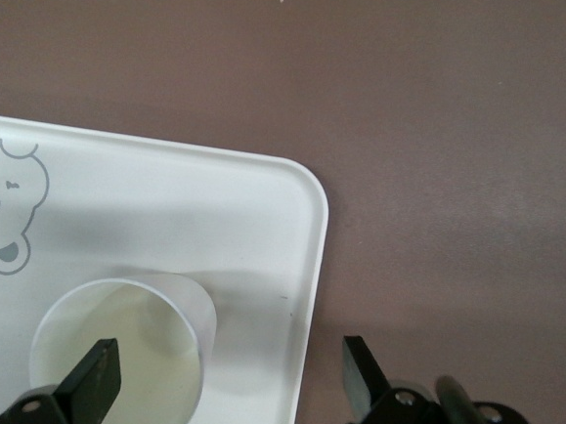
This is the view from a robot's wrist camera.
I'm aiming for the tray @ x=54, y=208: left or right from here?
Left
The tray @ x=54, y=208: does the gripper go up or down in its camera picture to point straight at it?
Up
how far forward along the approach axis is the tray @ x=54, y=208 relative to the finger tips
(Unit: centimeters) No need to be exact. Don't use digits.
Ten centimetres
